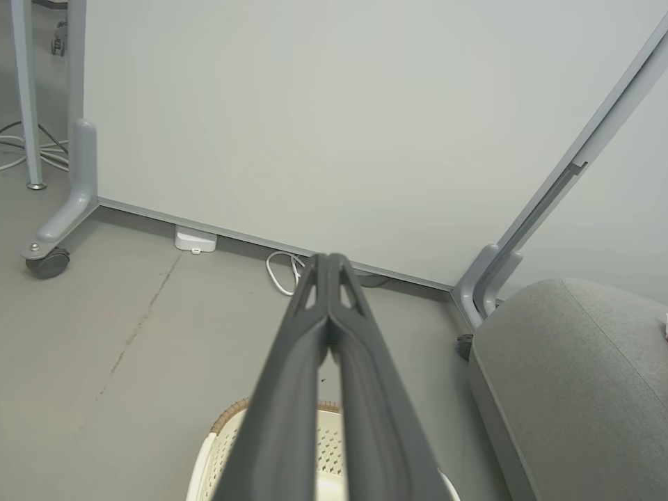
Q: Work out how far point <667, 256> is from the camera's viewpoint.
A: around 93.0 cm
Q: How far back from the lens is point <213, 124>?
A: around 65.7 cm
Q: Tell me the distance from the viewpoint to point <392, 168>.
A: around 73.1 cm
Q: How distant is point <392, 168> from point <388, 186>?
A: around 4.4 cm
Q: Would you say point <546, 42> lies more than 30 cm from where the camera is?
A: yes
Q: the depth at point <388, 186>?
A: around 75.7 cm
